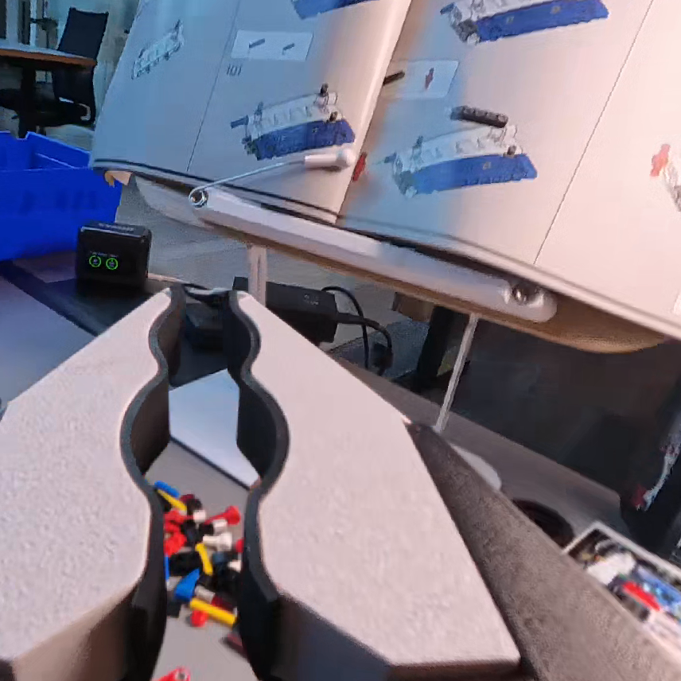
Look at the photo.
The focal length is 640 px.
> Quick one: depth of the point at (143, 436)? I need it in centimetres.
9 cm
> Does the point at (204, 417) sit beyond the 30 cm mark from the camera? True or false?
True
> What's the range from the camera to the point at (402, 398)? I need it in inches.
23 in
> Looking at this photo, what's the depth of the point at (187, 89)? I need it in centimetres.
40 cm
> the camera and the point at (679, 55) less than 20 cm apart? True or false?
False
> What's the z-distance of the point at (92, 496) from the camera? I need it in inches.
3 in
